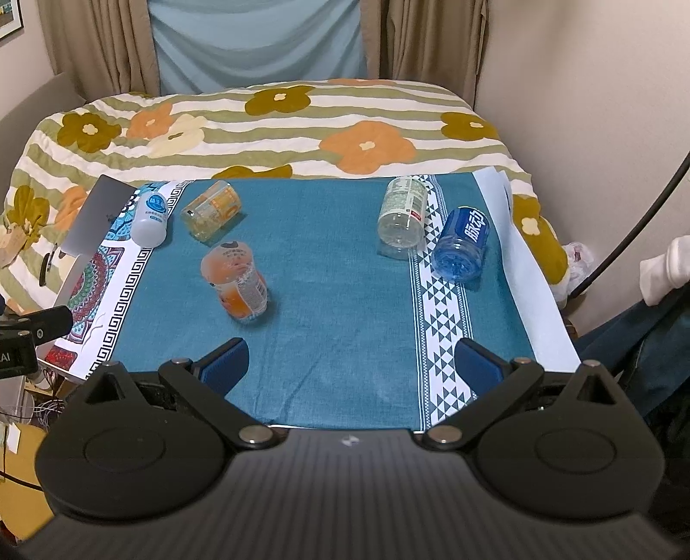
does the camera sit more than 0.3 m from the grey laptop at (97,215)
yes
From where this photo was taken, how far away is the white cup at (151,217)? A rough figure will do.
0.41 m
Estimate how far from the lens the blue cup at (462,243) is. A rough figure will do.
0.37 m
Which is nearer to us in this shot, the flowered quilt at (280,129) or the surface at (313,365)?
the surface at (313,365)
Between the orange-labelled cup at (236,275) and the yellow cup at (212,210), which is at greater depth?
the yellow cup
